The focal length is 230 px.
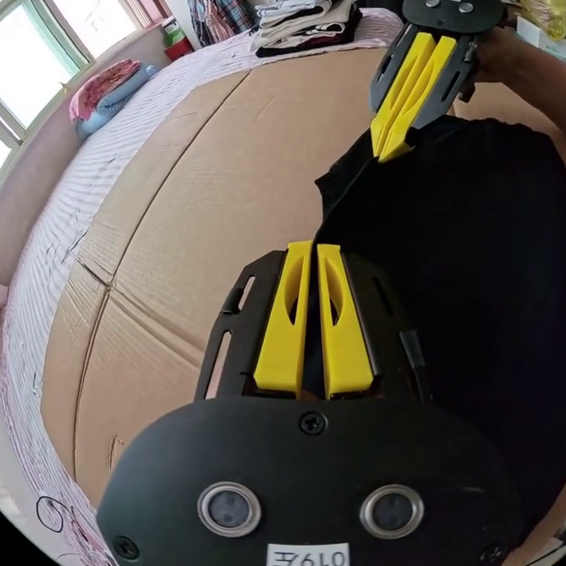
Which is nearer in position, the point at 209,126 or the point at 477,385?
the point at 477,385

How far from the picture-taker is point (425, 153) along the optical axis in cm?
21.4

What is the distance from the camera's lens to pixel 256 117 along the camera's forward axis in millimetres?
396

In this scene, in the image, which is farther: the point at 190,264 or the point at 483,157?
the point at 190,264

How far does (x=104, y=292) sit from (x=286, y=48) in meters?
0.89

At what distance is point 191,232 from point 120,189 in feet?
1.36

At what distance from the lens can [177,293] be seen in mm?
317

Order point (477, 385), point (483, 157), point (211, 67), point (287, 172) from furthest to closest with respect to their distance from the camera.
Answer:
point (211, 67) → point (287, 172) → point (483, 157) → point (477, 385)

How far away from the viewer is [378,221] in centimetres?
21.8

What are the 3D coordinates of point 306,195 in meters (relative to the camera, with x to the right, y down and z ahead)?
(0.030, -0.112, 0.284)

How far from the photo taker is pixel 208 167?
1.280ft

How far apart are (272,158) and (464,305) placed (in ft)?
1.08

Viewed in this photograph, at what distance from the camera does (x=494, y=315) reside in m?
0.16

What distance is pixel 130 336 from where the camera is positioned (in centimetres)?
33.3

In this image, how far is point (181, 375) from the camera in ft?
0.90

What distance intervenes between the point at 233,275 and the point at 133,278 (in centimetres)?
22.2

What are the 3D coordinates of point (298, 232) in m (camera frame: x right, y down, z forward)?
(0.018, -0.059, 0.270)

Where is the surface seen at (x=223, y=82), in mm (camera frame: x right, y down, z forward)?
(-218, -640, 562)

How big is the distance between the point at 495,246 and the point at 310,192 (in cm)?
22.8

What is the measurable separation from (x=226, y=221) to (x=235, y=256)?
6.4cm

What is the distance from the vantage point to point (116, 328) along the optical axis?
35.5 centimetres

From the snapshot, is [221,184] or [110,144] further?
[110,144]

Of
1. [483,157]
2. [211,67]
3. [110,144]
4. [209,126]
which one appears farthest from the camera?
[110,144]
